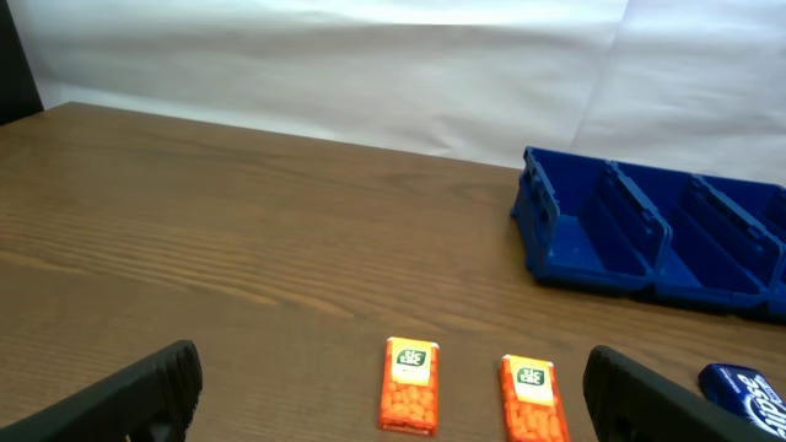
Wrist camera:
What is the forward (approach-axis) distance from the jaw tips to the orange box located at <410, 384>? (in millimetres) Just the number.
117
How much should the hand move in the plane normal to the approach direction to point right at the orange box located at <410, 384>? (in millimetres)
right: 10, down: 139
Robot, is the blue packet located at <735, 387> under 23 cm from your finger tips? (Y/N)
N.
